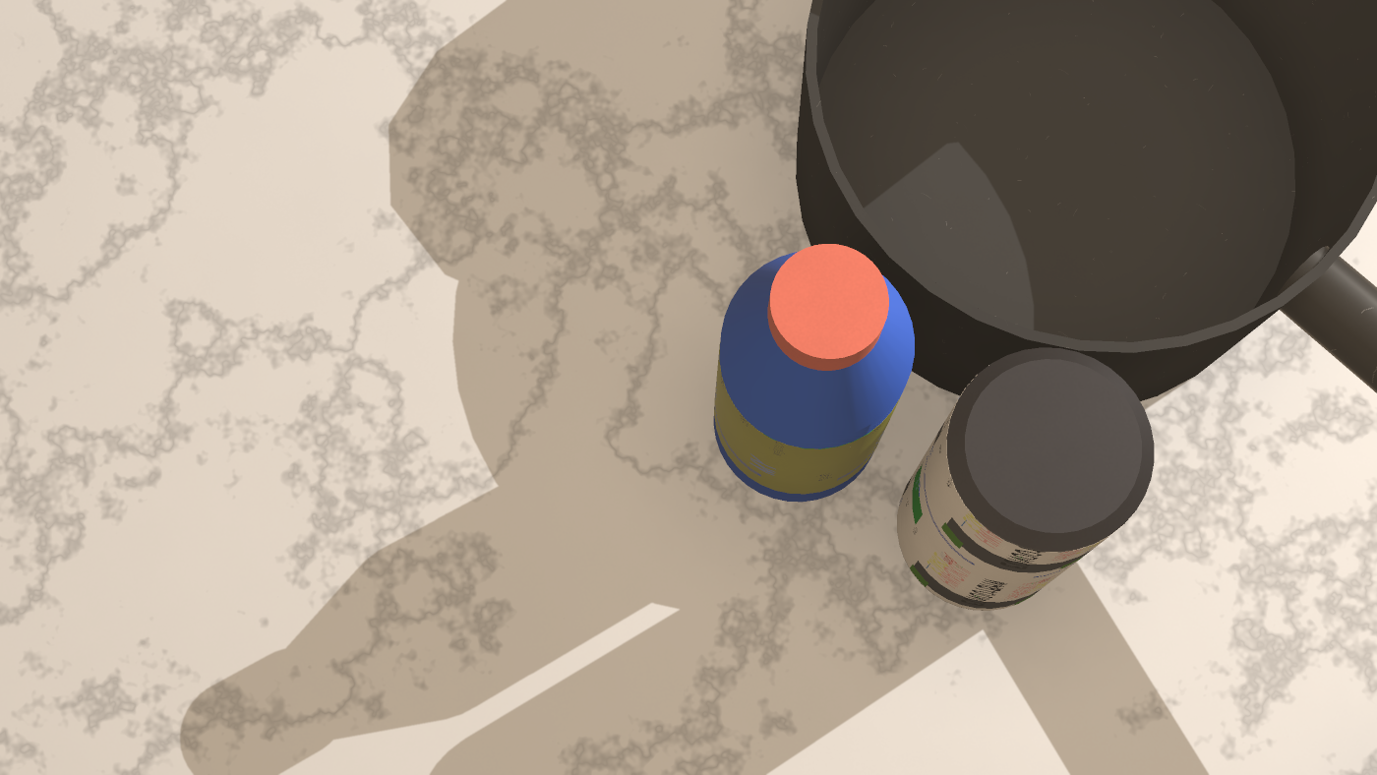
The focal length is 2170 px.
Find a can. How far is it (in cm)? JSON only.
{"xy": [1025, 478], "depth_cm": 54.7}
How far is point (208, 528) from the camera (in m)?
0.678
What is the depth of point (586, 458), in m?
0.683
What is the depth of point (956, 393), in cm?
68.8
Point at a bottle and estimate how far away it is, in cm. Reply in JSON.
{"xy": [809, 372], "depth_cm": 56.0}
